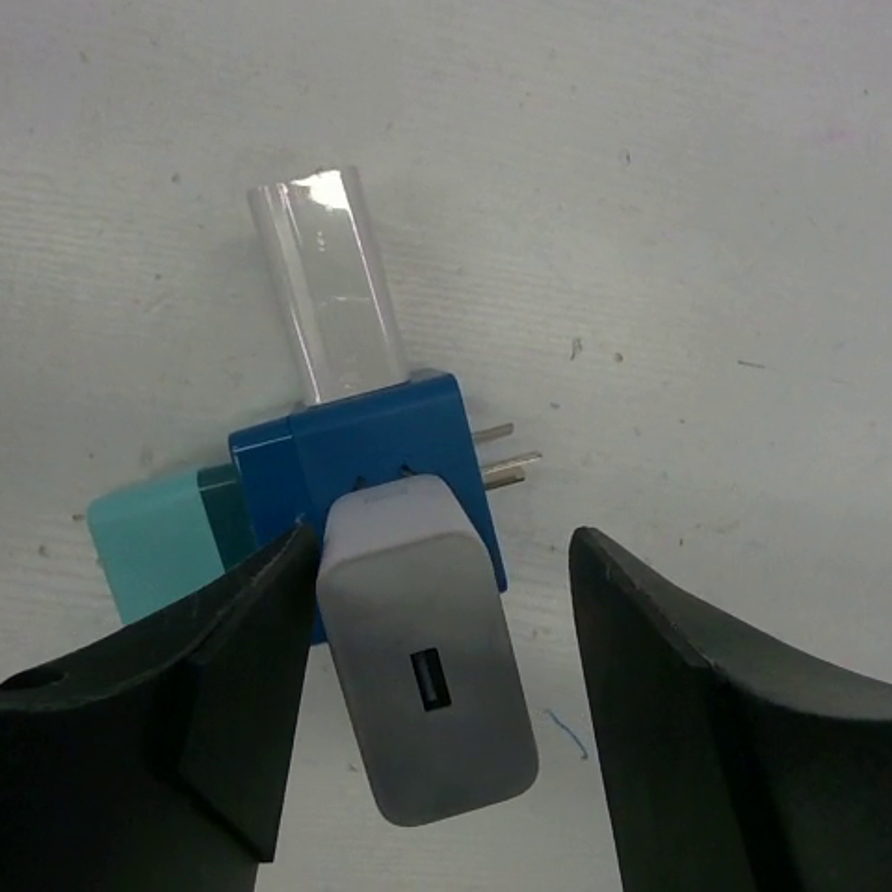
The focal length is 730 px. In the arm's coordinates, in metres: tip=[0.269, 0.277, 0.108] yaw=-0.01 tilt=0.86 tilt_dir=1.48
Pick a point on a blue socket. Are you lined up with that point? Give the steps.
Blue socket: pixel (370, 448)
Going straight down, the gripper lands at: (442, 545)
Offset right in the picture ~ -0.014 m
Offset up in the picture ~ 0.020 m
Picture right, in the arm's axes = (cos(yaw), sin(yaw)) = (cos(-0.01), sin(-0.01)) = (1.000, -0.010)
Picture up, in the arm's axes = (-sin(yaw), cos(yaw)) = (0.010, 1.000)
Move = offset right * picture right + offset up * picture up = -0.014 * (1.000, -0.010) + 0.020 * (0.010, 1.000) = (-0.014, 0.020) m
Goal = tip + move = (0.269, 0.277) + (-0.014, 0.020) = (0.255, 0.297) m
Distance to move = sqrt((-0.014)**2 + 0.020**2) = 0.024 m
Lined up (within 0.02 m)? 0.024 >= 0.02, so no
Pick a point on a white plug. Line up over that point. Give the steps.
White plug: pixel (426, 694)
Going straight down, the gripper lands at: (442, 545)
Offset right in the picture ~ -0.005 m
Offset up in the picture ~ -0.019 m
Picture right, in the arm's axes = (cos(yaw), sin(yaw)) = (cos(-0.01), sin(-0.01)) = (1.000, -0.010)
Picture up, in the arm's axes = (-sin(yaw), cos(yaw)) = (0.010, 1.000)
Move = offset right * picture right + offset up * picture up = -0.005 * (1.000, -0.010) + (-0.019) * (0.010, 1.000) = (-0.005, -0.019) m
Goal = tip + move = (0.269, 0.277) + (-0.005, -0.019) = (0.264, 0.258) m
Distance to move = sqrt((-0.005)**2 + (-0.019)**2) = 0.01965 m
Lined up before moving (within 0.02 m)? 0.01965 < 0.02, so yes
